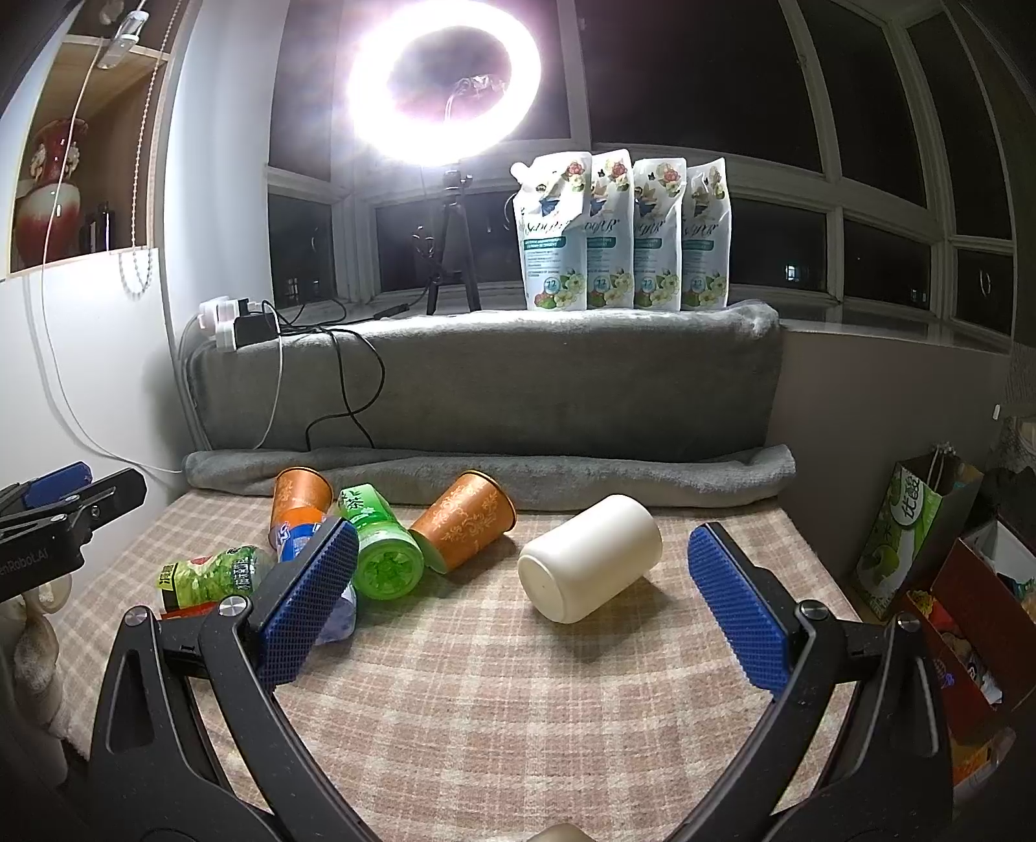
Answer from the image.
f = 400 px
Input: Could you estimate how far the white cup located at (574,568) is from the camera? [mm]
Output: 253
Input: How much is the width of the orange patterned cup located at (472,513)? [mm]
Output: 59
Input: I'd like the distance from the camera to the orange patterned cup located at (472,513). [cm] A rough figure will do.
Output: 34
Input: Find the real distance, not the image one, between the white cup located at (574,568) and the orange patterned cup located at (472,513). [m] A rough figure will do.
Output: 0.12
